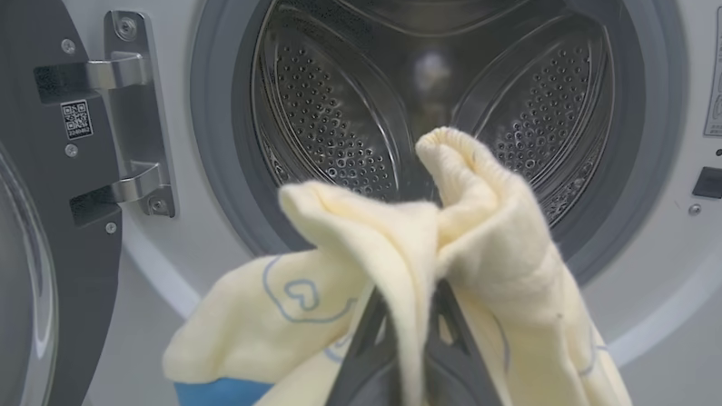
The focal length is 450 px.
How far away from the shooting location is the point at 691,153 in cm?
28.1

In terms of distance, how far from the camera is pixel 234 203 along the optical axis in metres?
0.349

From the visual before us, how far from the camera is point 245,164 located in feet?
1.129

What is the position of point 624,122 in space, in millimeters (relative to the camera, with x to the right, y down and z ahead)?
(174, -54, 277)

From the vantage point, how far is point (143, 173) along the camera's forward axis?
1.041ft

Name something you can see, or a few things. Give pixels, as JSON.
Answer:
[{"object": "garment", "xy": [514, 272]}]

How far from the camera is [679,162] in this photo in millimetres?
284

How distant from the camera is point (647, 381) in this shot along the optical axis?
0.349 m

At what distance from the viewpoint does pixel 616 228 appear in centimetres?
30.8

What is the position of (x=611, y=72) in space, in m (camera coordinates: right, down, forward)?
(0.158, -0.083, 0.265)

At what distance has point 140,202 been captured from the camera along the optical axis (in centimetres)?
34.4

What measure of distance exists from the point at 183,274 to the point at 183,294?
0.62 inches

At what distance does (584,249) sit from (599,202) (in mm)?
38
